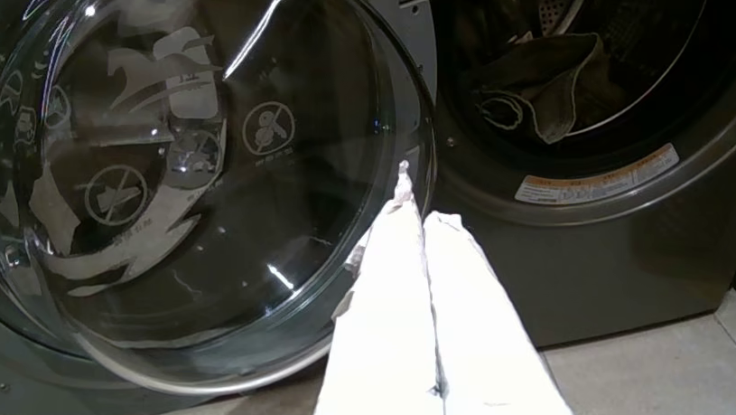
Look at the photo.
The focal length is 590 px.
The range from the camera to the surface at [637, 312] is 100 cm.
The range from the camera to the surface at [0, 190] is 41 cm.
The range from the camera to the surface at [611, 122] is 87 cm.
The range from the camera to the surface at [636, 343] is 102 cm.
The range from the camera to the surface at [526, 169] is 84 cm.
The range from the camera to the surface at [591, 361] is 100 cm.
